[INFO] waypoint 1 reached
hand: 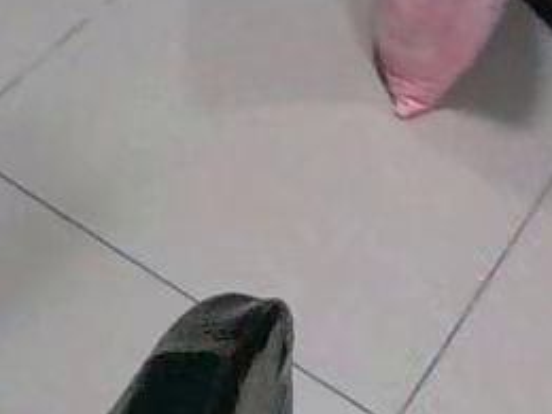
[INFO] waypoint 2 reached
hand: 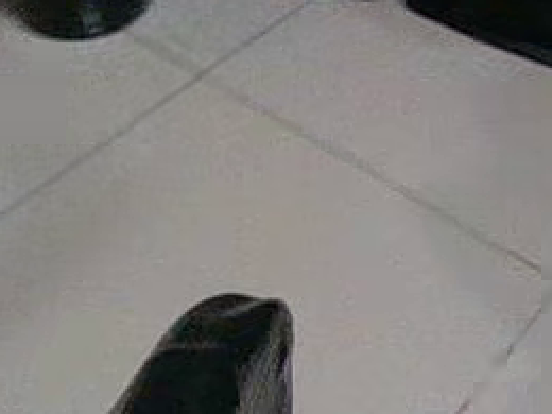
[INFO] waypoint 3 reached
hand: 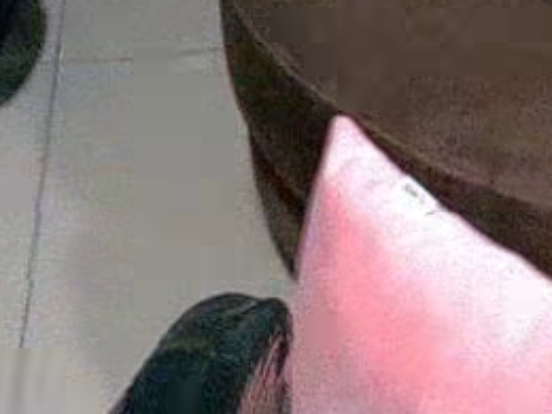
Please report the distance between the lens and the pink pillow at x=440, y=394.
50.6 centimetres
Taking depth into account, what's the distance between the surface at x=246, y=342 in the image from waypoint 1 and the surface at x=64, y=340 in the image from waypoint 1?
79.6 centimetres
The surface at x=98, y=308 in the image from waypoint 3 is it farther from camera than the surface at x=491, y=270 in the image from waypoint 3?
yes
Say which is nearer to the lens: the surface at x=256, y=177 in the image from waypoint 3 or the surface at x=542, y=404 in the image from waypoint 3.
the surface at x=542, y=404 in the image from waypoint 3
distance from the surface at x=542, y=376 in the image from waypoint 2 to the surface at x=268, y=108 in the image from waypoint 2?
48.8 centimetres
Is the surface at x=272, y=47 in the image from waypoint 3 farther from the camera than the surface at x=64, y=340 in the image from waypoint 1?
no
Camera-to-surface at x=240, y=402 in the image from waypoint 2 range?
7.3 centimetres
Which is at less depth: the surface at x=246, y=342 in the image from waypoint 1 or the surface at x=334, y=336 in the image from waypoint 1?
the surface at x=246, y=342 in the image from waypoint 1
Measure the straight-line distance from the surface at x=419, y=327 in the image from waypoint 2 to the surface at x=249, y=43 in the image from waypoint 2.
50.2 centimetres
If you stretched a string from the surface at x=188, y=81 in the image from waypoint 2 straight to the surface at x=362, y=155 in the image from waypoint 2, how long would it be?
26.2 centimetres
